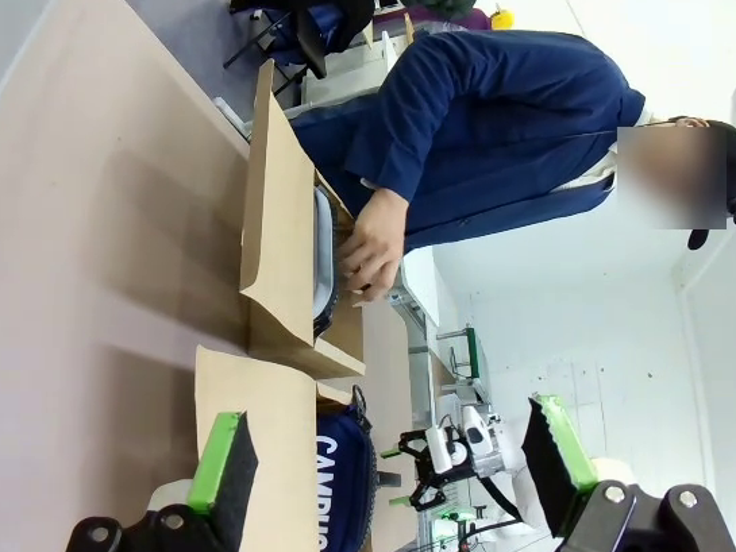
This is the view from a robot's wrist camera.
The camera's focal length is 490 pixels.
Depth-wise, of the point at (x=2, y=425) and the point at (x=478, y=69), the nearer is the point at (x=2, y=425).
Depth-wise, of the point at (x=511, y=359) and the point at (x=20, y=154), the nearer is the point at (x=20, y=154).
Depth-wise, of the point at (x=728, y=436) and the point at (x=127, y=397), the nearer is the point at (x=127, y=397).
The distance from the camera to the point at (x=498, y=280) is 4116 mm.
